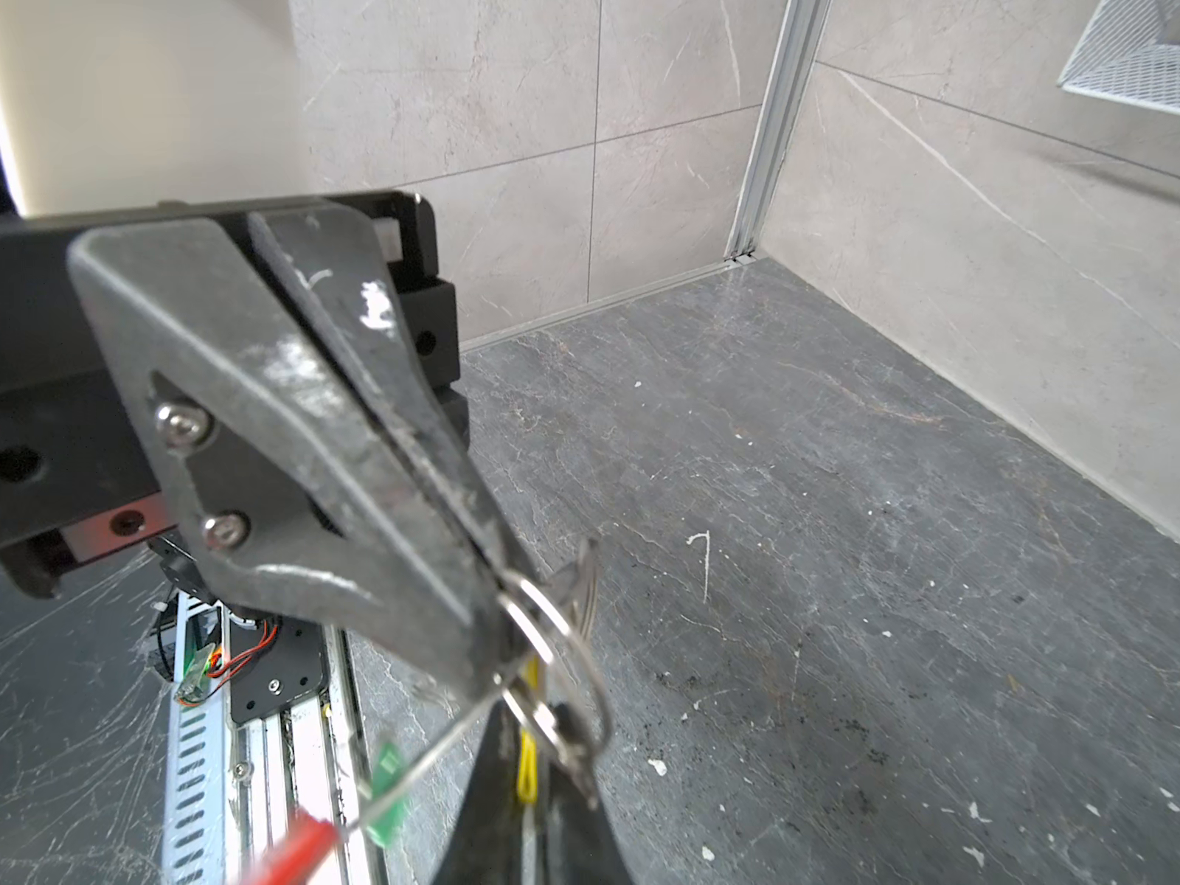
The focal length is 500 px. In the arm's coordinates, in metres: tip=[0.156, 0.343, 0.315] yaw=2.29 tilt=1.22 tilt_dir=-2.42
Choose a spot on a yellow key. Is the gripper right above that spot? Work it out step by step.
Yellow key: pixel (528, 754)
Where the gripper would land: (530, 727)
Gap right in the image ≈ 0.001 m
Gap up in the image ≈ -0.008 m
Image right, in the arm's axes = (cos(yaw), sin(yaw)) = (cos(2.29), sin(2.29)) = (-0.659, 0.752)
Image up, in the arm's axes = (-sin(yaw), cos(yaw)) = (-0.752, -0.659)
Move = gap right × image right + gap up × image up = 0.001 × (-0.659, 0.752) + (-0.008) × (-0.752, -0.659) = (0.005, 0.006) m
New position = tip + move = (0.156, 0.343) + (0.005, 0.006) = (0.161, 0.349) m
Length of the move = √(0.005² + 0.006²) = 0.008 m
Lined up (within 0.02 m)? 0.008 < 0.02, so yes
